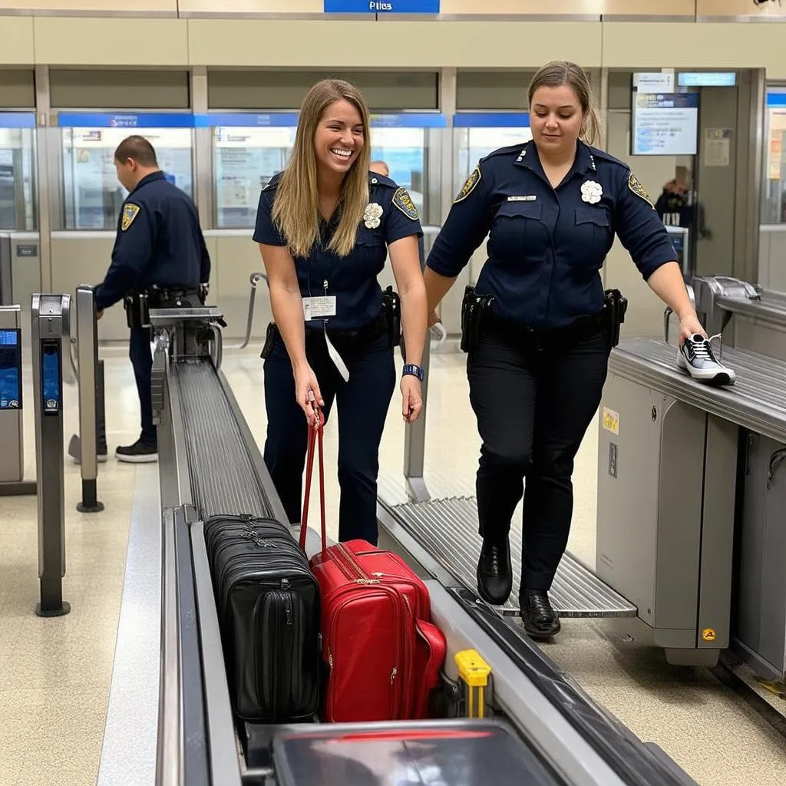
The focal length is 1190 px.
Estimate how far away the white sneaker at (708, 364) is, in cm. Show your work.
Edge pixels: (692, 334), (728, 385)
Real size parallel to the image plane ≈ 17.3 cm
Size in the image = √((728 - 692)² + (385 - 334)²) = 62 px
Depth = focal length × real size / size in the image = 1190 × 17.3 / 62 = 332.0 cm
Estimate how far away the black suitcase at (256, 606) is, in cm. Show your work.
Edge pixels: (248, 514), (282, 724)
Real size parallel to the image plane ≈ 40.0 cm
Size in the image = √((282 - 248)² + (724 - 514)²) = 213 px
Depth = focal length × real size / size in the image = 1190 × 40.0 / 213 = 223.5 cm
